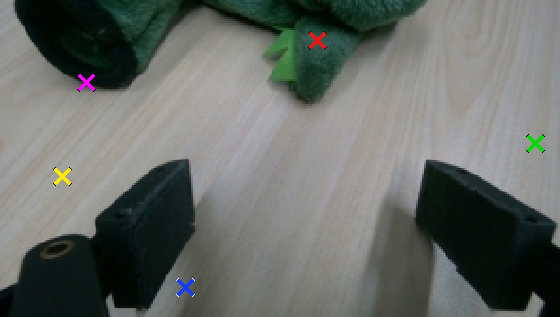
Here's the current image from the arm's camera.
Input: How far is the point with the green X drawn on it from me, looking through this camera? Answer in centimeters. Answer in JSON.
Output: {"result_cm": 11.8}
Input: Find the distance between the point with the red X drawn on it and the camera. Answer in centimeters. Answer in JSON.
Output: {"result_cm": 11.8}
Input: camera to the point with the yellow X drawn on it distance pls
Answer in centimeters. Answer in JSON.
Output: {"result_cm": 11.0}
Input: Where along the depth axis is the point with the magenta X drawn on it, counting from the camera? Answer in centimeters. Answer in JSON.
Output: {"result_cm": 12.8}
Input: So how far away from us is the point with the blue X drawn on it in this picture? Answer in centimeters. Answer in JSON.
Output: {"result_cm": 9.2}
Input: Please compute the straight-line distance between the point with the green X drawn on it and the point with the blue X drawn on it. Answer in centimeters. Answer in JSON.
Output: {"result_cm": 14.7}
